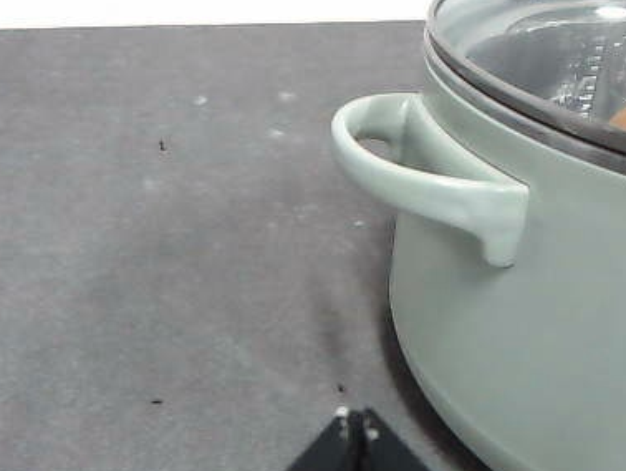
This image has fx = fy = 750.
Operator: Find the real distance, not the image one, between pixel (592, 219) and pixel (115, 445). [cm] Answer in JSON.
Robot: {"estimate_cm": 18.9}
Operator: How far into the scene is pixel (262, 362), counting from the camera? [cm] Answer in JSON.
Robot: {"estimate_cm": 31.6}
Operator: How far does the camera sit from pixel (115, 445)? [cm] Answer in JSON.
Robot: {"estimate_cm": 27.7}
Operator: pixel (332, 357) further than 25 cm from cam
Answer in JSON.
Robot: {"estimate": true}
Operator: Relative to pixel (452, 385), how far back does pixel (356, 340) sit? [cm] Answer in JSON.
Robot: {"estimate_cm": 8.7}
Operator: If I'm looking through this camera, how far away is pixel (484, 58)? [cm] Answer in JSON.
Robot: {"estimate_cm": 27.1}
